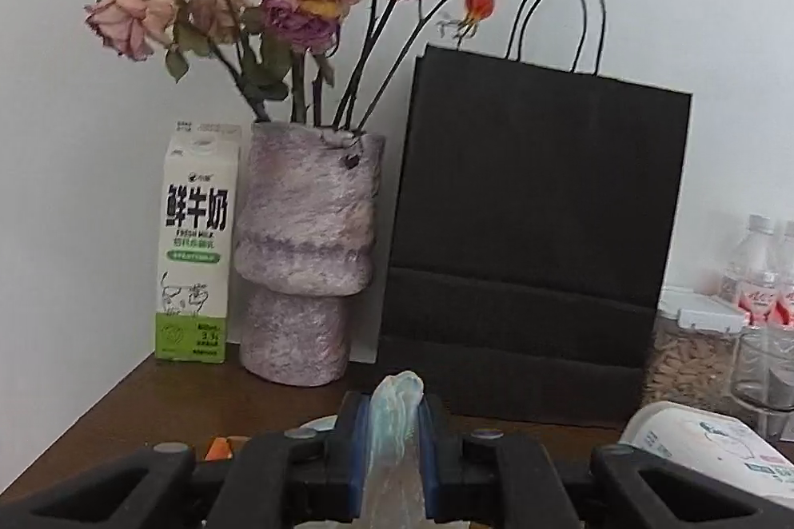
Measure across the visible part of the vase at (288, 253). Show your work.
Real size ≈ 12.7 cm
Edges: (235, 249), (371, 261)
Size in pixels = sqrt((371 - 235)^2 + (261 - 249)^2) = 137 px
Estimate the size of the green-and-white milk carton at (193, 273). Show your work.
Real size ≈ 23.3 cm
Edges: (187, 360), (204, 124)
Size in pixels = sqrt((204 - 187)^2 + (360 - 124)^2) = 237 px
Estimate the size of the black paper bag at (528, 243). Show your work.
Real size ≈ 32.3 cm
Edges: (500, 417), (556, 71)
Size in pixels = sqrt((556 - 500)^2 + (417 - 71)^2) = 351 px
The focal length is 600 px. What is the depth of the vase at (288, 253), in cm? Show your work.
Depth = focal length * real size / size in pixels = 600 * 12.7 / 137 = 55.6 cm
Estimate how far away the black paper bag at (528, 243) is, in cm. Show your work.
Depth = focal length * real size / size in pixels = 600 * 32.3 / 351 = 55.2 cm
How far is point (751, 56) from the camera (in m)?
0.58
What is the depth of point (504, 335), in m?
0.53
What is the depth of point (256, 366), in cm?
56.2
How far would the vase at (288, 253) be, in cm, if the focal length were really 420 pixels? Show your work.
Depth = focal length * real size / size in pixels = 420 * 12.7 / 137 = 38.9 cm
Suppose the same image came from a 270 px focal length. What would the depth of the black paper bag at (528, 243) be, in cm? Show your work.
Depth = focal length * real size / size in pixels = 270 * 32.3 / 351 = 24.8 cm
